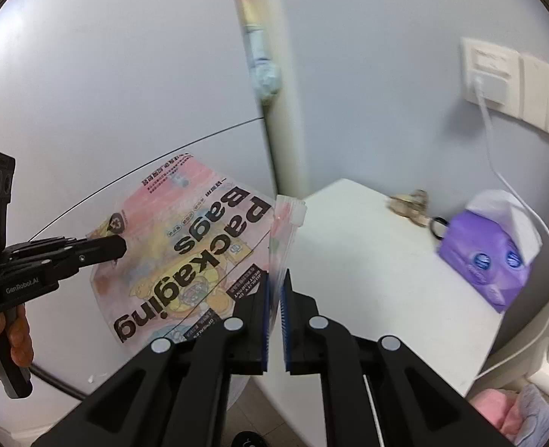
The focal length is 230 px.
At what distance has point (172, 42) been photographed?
0.29m

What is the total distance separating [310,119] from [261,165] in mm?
152

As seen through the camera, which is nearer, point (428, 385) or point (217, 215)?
point (428, 385)

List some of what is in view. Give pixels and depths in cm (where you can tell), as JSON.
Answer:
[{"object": "white cable", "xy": [528, 208]}, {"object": "white bedside table", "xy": [370, 275], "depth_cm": 24.4}, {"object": "purple tissue pack", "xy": [487, 259]}, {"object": "bag", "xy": [185, 259], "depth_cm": 14.8}, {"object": "crumpled brownish scrap", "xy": [411, 203], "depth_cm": 31.0}]

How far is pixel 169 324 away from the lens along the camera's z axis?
12.7 centimetres

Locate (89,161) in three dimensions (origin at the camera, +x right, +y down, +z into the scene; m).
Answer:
(-0.317, -0.104, 0.292)

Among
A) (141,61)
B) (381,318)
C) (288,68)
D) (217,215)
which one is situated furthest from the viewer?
(288,68)

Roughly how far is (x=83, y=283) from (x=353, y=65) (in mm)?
663

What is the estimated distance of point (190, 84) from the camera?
1.145 ft

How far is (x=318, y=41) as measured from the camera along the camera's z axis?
327 millimetres

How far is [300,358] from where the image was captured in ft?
0.21

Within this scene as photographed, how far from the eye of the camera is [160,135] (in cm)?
35.8

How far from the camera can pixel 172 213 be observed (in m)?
0.17

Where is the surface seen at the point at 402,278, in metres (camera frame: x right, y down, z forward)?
(0.146, 0.063, 0.230)

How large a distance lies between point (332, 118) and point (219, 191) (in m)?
0.33

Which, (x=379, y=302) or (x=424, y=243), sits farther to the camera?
(x=424, y=243)

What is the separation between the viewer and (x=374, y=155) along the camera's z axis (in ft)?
1.23

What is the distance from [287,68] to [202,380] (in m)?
0.50
